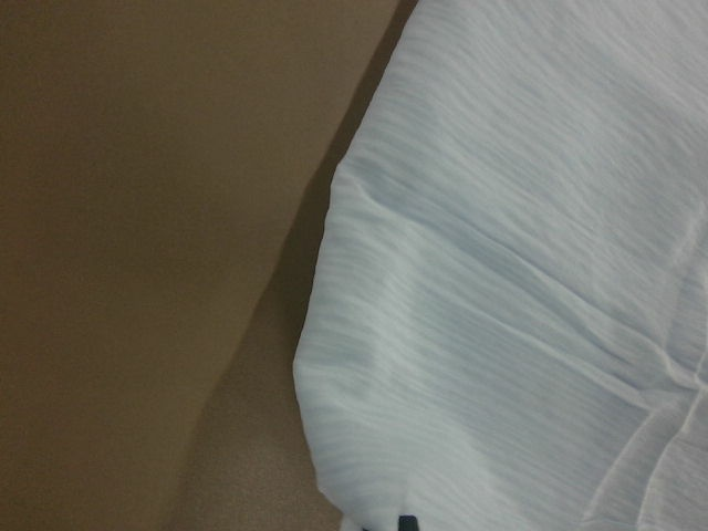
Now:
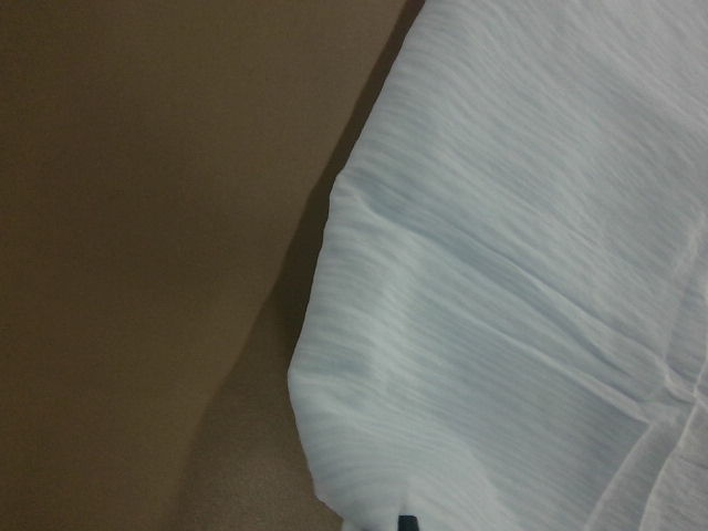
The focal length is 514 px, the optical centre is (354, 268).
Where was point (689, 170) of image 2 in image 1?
[688, 160]
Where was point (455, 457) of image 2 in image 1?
[456, 446]
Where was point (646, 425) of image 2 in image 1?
[647, 412]
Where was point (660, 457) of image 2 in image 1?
[660, 446]
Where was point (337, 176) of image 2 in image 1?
[338, 165]
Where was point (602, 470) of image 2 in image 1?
[602, 459]
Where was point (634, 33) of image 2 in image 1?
[633, 22]
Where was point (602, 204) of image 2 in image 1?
[602, 193]
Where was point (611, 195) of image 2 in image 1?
[610, 184]
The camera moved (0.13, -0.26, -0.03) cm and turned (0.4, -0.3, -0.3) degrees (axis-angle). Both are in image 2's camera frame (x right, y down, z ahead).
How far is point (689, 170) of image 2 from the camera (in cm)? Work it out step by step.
Same point in image 1: (688, 160)
Lens distortion: small
Without the rotation = (688, 160) rotated by (-0.4, 0.3, 0.3) degrees = (692, 165)
Shift in y = 165 − 170 = -5 px, too small to triangulate
Depth by eye ≈ 24.2 cm
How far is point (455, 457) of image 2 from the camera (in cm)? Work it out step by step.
Same point in image 1: (456, 446)
Lens distortion: small
Without the rotation = (456, 446) rotated by (-0.4, 0.3, 0.3) degrees = (458, 451)
Shift in y = 451 − 457 = -6 px, too small to triangulate
Depth by eye ≈ 20.8 cm
